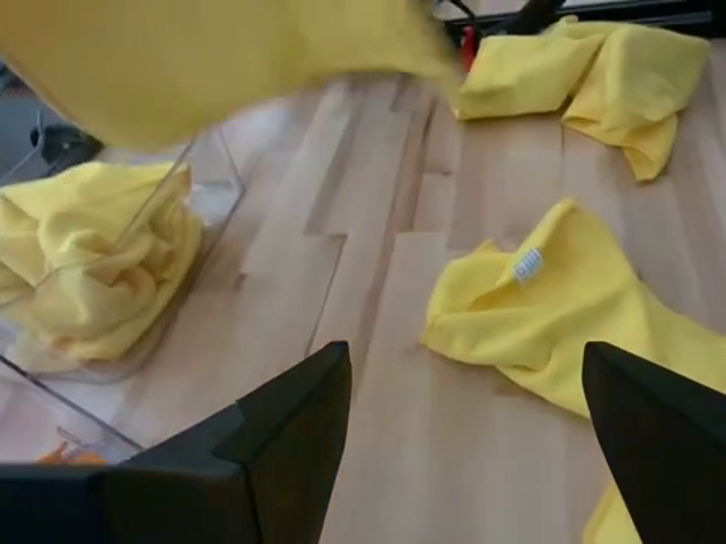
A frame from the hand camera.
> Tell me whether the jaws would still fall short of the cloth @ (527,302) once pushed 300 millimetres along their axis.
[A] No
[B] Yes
A
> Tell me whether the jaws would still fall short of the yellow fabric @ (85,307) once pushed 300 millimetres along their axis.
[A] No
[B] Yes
A
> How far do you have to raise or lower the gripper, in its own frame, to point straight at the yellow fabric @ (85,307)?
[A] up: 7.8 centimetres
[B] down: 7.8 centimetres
B
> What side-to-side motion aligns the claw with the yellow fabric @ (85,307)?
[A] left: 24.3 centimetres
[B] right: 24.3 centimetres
A
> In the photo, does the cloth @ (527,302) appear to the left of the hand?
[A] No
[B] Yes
A
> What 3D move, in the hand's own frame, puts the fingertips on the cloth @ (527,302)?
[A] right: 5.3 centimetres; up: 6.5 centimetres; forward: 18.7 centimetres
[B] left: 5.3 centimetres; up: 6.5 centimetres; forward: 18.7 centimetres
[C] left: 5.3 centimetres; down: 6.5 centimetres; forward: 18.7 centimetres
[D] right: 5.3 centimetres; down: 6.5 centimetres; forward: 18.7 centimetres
D
